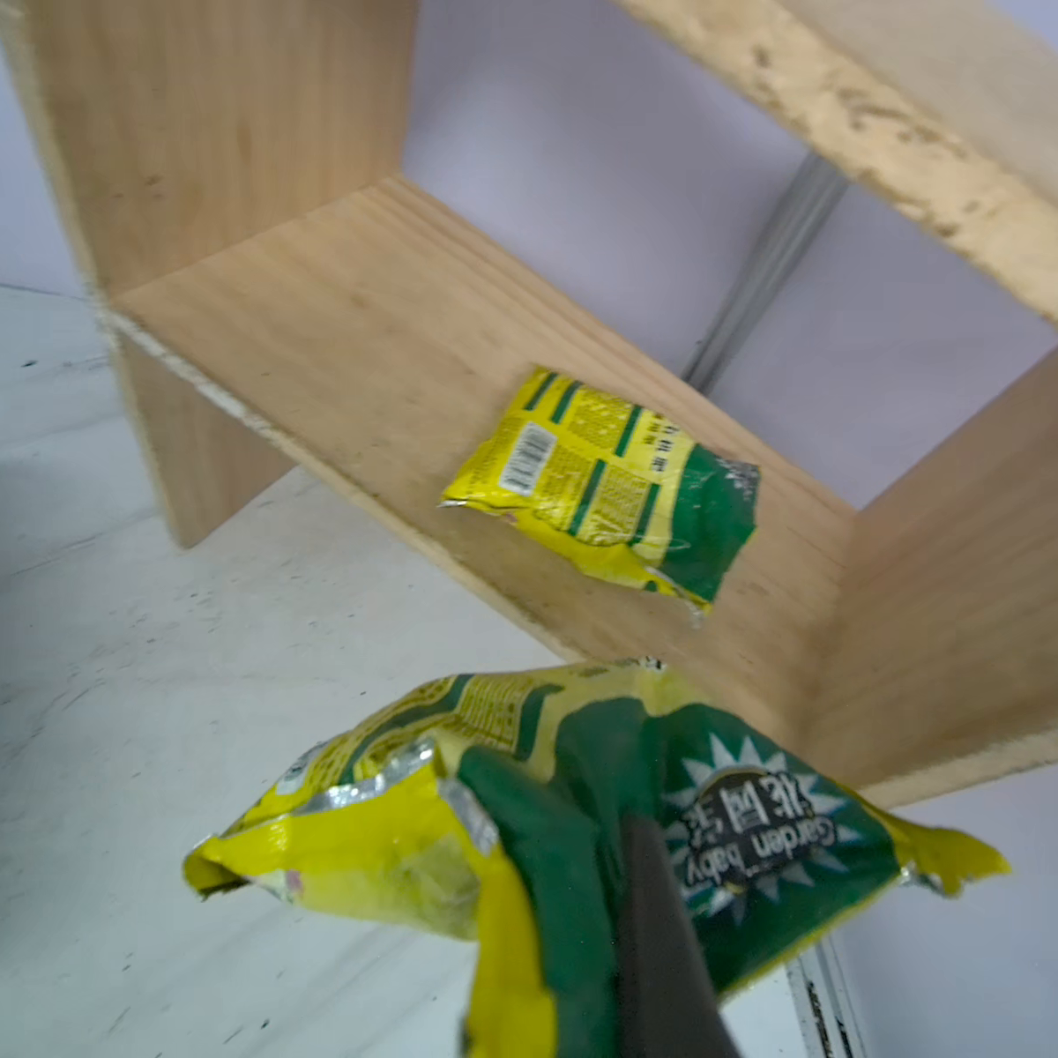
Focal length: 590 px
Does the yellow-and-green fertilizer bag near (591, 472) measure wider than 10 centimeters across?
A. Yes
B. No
B.
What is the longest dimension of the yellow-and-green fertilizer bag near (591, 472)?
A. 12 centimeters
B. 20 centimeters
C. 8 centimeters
A.
